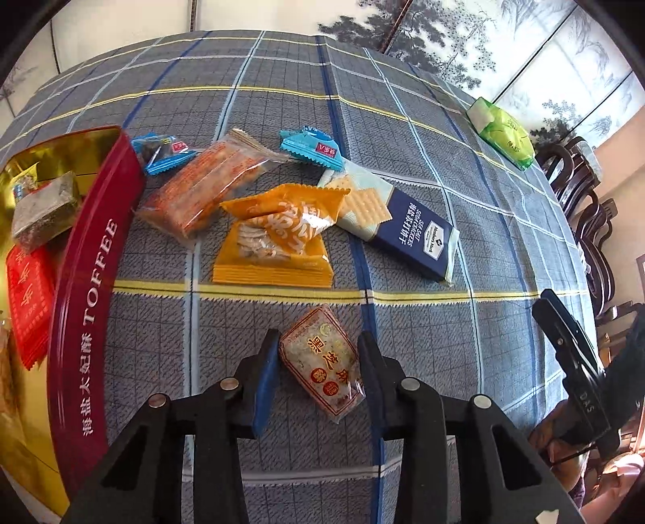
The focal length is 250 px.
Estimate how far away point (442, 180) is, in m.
0.22
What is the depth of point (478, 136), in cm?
31.0
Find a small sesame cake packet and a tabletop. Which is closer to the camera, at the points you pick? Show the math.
Small sesame cake packet: pixel (321, 365), depth ≈ 10.7 cm
Tabletop: pixel (423, 162), depth ≈ 22.0 cm
Compare the depths: 10.7 < 22.0
Closer to the camera: small sesame cake packet
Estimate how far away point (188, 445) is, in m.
0.10
